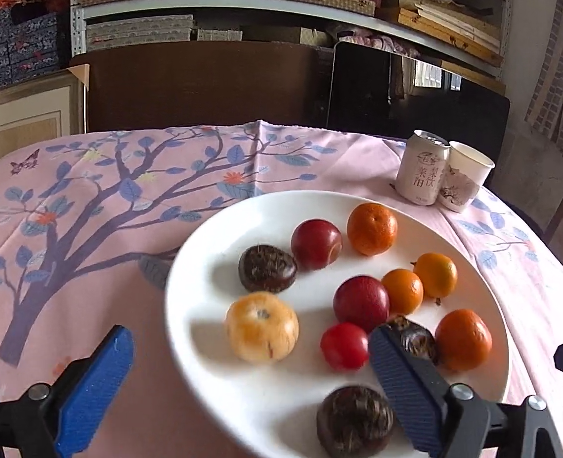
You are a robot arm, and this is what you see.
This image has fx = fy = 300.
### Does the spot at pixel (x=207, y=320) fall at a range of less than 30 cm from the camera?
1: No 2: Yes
2: Yes

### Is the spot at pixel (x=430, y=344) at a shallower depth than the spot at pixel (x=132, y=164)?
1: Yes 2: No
1: Yes

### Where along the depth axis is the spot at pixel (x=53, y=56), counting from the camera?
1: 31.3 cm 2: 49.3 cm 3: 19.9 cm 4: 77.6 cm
4: 77.6 cm

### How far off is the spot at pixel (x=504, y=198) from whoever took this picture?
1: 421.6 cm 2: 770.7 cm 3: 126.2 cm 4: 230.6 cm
3: 126.2 cm

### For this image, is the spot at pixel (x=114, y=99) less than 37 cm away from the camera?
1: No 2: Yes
1: No

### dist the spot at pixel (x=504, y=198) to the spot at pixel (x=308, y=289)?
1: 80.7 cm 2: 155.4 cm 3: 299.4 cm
2: 155.4 cm

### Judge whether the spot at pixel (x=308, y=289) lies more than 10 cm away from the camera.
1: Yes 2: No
1: Yes

